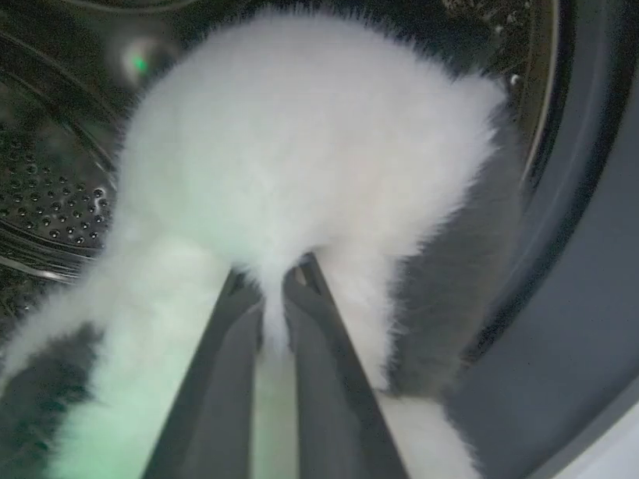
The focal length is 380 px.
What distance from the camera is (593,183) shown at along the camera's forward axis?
0.154 metres

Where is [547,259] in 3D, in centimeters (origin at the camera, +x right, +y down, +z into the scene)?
(10.1, 0.9, 18.1)

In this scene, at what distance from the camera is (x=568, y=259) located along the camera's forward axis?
0.173 metres

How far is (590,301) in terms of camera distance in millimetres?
169

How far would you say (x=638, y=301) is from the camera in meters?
0.153

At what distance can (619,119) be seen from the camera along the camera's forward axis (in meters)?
0.137

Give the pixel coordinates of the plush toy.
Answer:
(301, 139)

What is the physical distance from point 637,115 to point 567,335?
0.311 ft

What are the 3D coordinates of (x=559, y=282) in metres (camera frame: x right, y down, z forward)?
(0.105, 0.019, 0.178)

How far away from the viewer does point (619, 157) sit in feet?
0.466

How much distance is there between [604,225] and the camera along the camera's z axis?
0.511ft

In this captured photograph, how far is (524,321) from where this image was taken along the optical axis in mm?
193

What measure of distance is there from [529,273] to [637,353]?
0.051 m
